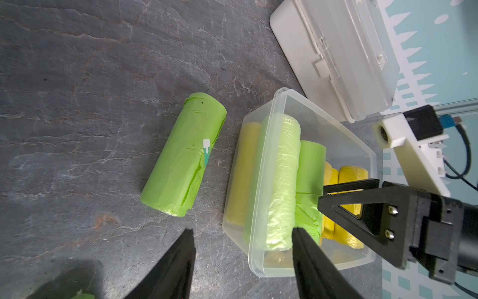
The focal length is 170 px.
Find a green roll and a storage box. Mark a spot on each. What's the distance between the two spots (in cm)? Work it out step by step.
Green roll: pixel (171, 188), depth ≈ 16.0 cm
Storage box: pixel (244, 221), depth ≈ 18.2 cm
Gap in the image plane ≈ 8.1 cm
Depth gap = 18.2 − 16.0 = 2.2 cm
Straight-line distance = √(gap in the image plane² + depth gap²) = √(8.1² + 2.2²) = 8.4 cm
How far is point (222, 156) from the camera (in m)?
0.247
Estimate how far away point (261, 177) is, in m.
0.171
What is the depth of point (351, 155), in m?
0.362
